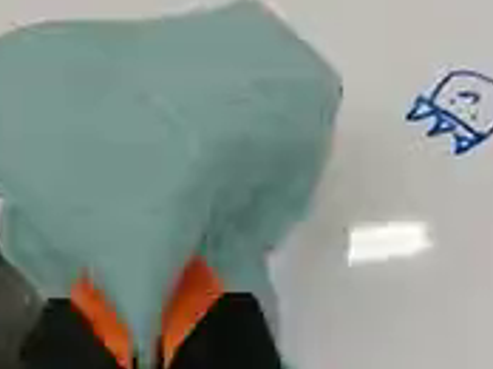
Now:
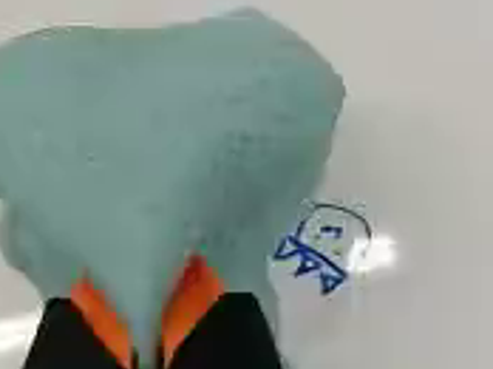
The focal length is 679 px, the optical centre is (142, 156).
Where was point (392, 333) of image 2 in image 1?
out of view
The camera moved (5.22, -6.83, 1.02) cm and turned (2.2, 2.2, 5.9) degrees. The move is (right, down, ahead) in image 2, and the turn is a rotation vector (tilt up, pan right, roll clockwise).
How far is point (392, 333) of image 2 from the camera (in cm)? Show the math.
Same point in image 1: out of view, so can't triangulate
Depth: about 30.6 cm
